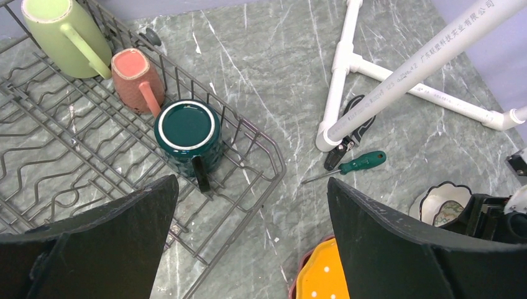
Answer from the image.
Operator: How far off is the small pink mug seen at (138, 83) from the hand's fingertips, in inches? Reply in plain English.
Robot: The small pink mug seen at (138, 83) sits 11.1 inches from the gripper's fingertips.
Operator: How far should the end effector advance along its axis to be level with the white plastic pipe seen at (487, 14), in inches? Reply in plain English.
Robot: The approach depth from the fingertips to the white plastic pipe seen at (487, 14) is about 4.5 inches.
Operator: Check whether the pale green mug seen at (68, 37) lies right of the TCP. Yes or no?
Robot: no
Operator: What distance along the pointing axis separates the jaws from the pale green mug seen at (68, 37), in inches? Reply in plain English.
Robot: Along the tool axis, the pale green mug seen at (68, 37) sits beyond the tool tip by 9.8 inches.
